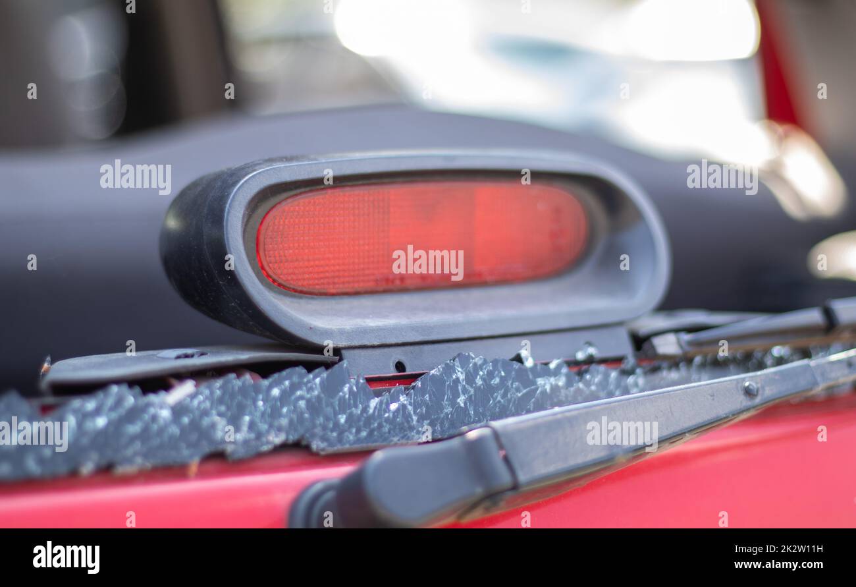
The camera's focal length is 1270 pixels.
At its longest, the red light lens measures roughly 0.135m.
